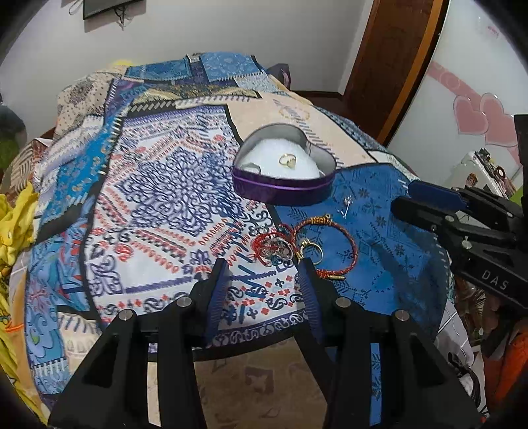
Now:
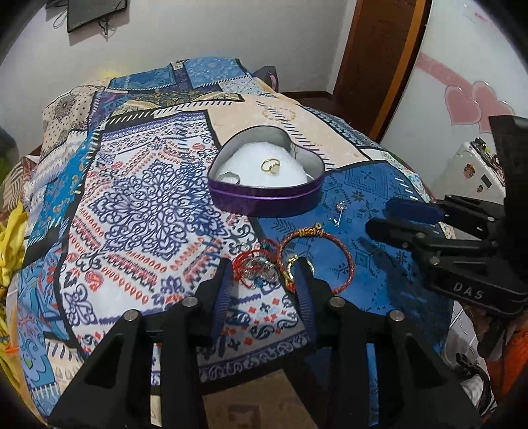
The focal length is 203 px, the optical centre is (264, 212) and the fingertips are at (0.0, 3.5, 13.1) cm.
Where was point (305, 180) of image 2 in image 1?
[318, 175]
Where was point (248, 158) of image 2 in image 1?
[267, 152]
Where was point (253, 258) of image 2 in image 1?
[270, 239]
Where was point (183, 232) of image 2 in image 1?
[209, 213]
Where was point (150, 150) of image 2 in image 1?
[173, 138]
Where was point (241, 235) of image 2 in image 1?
[259, 220]
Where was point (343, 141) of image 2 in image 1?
[352, 142]
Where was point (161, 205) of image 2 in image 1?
[185, 189]
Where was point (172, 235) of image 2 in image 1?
[198, 215]
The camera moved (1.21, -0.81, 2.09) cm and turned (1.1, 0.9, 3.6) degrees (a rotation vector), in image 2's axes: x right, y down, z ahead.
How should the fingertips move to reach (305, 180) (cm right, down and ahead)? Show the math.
Match in image 1: (318, 175)
Lens distortion: small
With the camera's turn undone = (318, 175) rotated by (-1.1, -0.9, -3.6) degrees = (312, 176)
Parallax in x = 312 - 305 = 7 px, too small to triangulate
Depth by eye ≈ 17.8 cm
Right of the camera = (x - centre x) × depth / focal length = (305 - 264) × 17.8 / 203 = 3.6 cm
Down from the camera = (y - centre y) × depth / focal length = (180 - 212) × 17.8 / 203 = -2.8 cm
Offset = (right, down, depth) - fingertips = (3.6, -2.8, 17.8) - (0.0, 3.5, 13.1) = (3.6, -6.3, 4.7) cm
Would closing now pinch that exact spot? no
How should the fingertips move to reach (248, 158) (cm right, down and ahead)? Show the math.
Match in image 1: (267, 152)
Lens distortion: too large to triangulate
Depth by eye ≈ 19.4 cm
Right of the camera ≈ -1.6 cm
Down from the camera ≈ -5.3 cm
Offset = (right, down, depth) - fingertips = (-1.6, -5.3, 19.4) - (0.0, 3.5, 13.1) = (-1.6, -8.8, 6.3) cm
Would closing now pinch that exact spot? no
